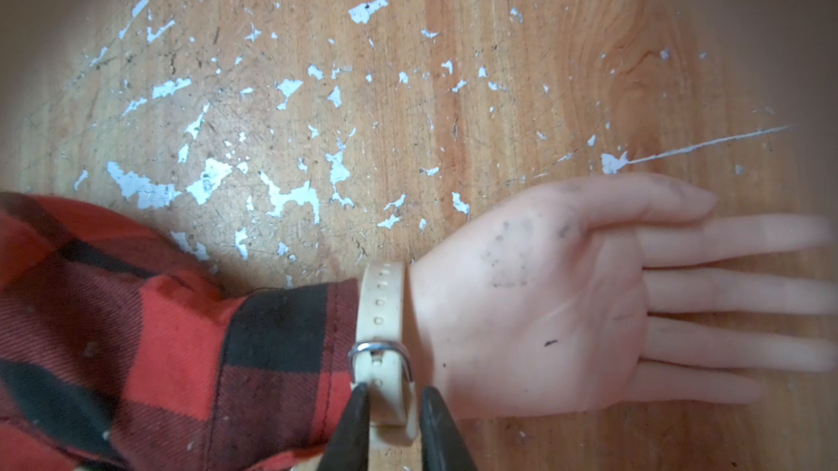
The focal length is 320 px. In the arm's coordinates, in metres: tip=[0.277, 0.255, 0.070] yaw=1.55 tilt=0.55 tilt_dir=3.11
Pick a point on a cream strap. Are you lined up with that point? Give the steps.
Cream strap: pixel (380, 359)
Where the gripper would land: (396, 408)
Offset right in the picture ≈ -0.005 m
Offset up in the picture ≈ 0.014 m
Picture right, in the arm's axes = (cos(yaw), sin(yaw)) = (cos(1.55), sin(1.55)) = (0.021, 1.000)
Picture up, in the arm's axes = (-sin(yaw), cos(yaw)) = (-1.000, 0.021)
Move = offset right × picture right + offset up × picture up = -0.005 × (0.021, 1.000) + 0.014 × (-1.000, 0.021) = (-0.014, -0.005) m
Target = tip + move = (0.277, 0.255) + (-0.014, -0.005) = (0.263, 0.250) m
Length of the move = √((-0.014)² + (-0.005)²) = 0.015 m
Lined up (within 0.02 m)? 0.015 < 0.02, so yes
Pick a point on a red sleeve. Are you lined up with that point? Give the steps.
Red sleeve: pixel (138, 379)
Where the gripper would land: (396, 408)
Offset right in the picture ≈ -0.077 m
Offset up in the picture ≈ 0.007 m
Picture right, in the arm's axes = (cos(yaw), sin(yaw)) = (cos(1.55), sin(1.55)) = (0.021, 1.000)
Picture up, in the arm's axes = (-sin(yaw), cos(yaw)) = (-1.000, 0.021)
Move = offset right × picture right + offset up × picture up = -0.077 × (0.021, 1.000) + 0.007 × (-1.000, 0.021) = (-0.009, -0.077) m
Target = tip + move = (0.277, 0.255) + (-0.009, -0.077) = (0.268, 0.178) m
Length of the move = √((-0.009)² + (-0.077)²) = 0.078 m
Lined up (within 0.02 m)? 0.078 ≥ 0.02, so no
